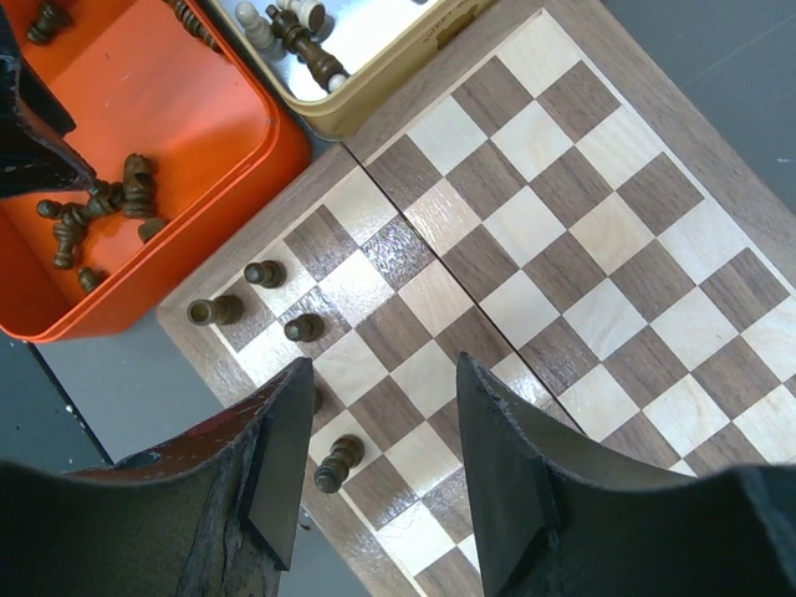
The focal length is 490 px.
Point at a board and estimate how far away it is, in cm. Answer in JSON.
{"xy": [583, 286], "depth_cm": 24.3}
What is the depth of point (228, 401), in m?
0.270
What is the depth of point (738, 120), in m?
0.255
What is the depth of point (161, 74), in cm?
29.4
